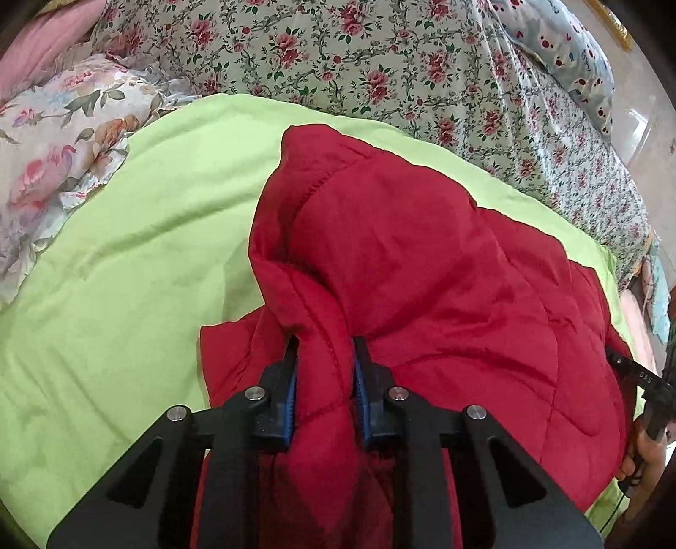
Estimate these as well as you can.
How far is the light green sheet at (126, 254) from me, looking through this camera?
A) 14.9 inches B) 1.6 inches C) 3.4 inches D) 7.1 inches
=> D)
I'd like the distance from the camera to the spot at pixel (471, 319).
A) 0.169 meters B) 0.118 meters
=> B)
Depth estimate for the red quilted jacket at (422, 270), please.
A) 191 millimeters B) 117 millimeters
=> B)
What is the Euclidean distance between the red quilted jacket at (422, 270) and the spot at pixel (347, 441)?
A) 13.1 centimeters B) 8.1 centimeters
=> B)
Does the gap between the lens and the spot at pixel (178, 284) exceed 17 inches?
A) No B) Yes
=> A)
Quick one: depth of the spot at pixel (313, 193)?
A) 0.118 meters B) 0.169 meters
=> A)
